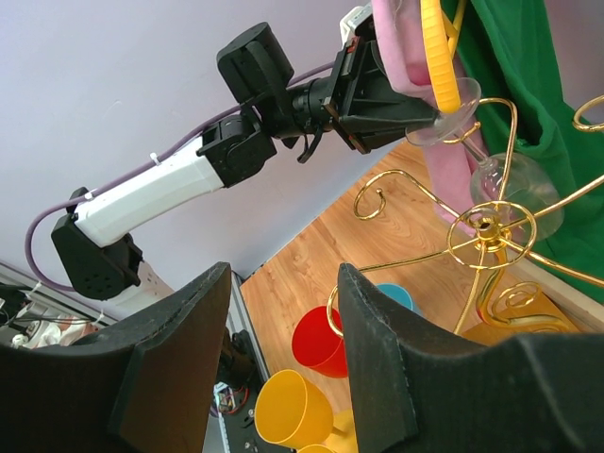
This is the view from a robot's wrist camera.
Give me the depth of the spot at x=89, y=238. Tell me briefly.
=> The depth is 0.449 metres.
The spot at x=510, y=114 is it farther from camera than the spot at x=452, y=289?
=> No.
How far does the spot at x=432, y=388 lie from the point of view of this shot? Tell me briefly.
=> I'd estimate 0.050 metres.
